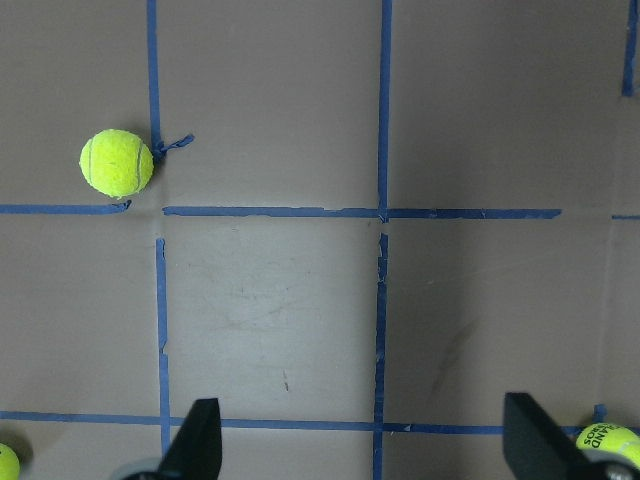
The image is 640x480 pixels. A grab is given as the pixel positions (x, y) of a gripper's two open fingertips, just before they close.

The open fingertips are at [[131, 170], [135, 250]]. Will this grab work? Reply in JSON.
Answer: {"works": false, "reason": "finger_hits_object"}

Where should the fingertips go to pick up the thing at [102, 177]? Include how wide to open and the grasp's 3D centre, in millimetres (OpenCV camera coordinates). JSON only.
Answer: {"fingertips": [[119, 207], [122, 120]], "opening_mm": 86, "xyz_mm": [-203, -75, 462]}

